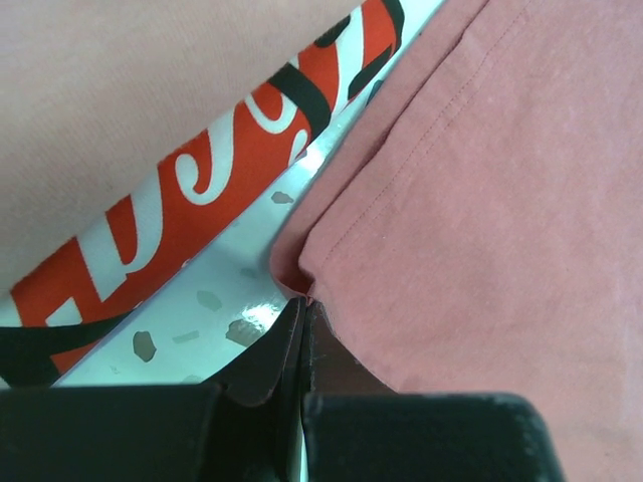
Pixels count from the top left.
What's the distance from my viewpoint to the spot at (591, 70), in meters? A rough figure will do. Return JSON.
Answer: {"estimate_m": 0.19}
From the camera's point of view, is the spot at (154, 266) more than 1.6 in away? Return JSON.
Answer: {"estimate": true}
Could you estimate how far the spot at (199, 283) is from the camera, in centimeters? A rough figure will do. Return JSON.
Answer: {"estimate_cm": 16}
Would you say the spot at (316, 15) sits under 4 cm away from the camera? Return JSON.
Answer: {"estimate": false}
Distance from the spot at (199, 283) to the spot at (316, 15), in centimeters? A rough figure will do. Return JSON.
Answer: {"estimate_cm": 12}
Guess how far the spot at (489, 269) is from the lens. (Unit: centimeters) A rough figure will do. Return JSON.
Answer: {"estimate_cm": 20}
